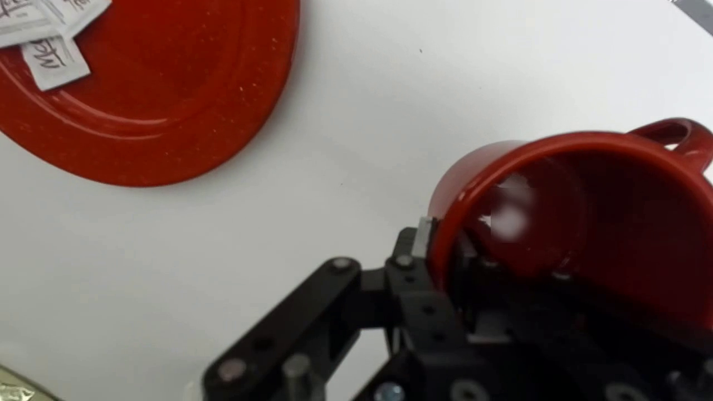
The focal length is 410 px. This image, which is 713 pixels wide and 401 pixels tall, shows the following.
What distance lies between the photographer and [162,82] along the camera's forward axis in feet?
0.941

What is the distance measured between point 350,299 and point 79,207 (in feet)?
1.047

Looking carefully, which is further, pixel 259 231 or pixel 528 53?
pixel 259 231

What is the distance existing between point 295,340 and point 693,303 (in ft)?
0.488

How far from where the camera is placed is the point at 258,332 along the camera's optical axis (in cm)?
9.7

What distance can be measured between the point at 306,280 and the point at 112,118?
25.9 centimetres

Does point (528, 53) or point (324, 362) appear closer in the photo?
point (324, 362)

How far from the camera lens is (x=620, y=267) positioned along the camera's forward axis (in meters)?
0.182

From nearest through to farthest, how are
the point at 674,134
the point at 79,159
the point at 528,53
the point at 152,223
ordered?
the point at 674,134
the point at 528,53
the point at 79,159
the point at 152,223

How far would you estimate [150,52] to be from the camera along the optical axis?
28.0 centimetres

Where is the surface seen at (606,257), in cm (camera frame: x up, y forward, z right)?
(-2.6, 18.7, 11.4)

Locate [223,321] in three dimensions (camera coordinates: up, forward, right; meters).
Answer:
(-0.109, 0.369, -0.121)

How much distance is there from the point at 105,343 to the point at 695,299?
17.91 inches

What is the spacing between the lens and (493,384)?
0.075m

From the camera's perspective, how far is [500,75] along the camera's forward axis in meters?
0.264

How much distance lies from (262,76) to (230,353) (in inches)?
8.19

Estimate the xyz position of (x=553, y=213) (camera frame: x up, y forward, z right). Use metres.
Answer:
(-0.006, 0.197, 0.095)

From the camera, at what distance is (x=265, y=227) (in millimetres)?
326

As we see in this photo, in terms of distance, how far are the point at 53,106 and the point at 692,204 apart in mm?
377

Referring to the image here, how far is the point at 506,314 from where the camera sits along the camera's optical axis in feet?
0.330

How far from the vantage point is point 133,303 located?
373mm

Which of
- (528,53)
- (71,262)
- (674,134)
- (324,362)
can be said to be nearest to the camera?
(324,362)

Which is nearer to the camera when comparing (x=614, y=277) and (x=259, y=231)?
(x=614, y=277)
